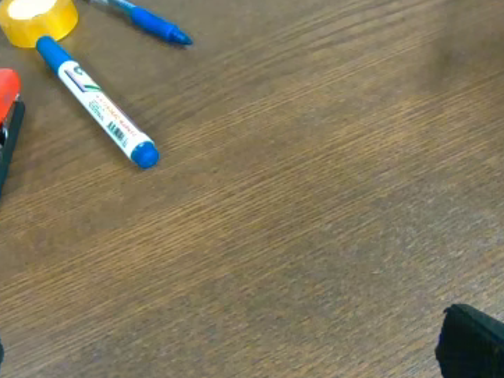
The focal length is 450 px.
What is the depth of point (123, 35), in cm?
32.7
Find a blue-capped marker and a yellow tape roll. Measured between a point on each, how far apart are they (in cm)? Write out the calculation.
Blue-capped marker: at (135, 144), depth ≈ 24.9 cm
Yellow tape roll: at (36, 13), depth ≈ 32.0 cm
Difference in the image plane ≈ 12.9 cm
Depth difference = 32.0 − 24.9 = 7.1 cm
Straight-line distance = √(difference in the image plane² + depth difference²) = √(12.9² + 7.1²) = 14.7 cm
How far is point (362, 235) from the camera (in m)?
0.220
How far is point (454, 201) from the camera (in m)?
0.225
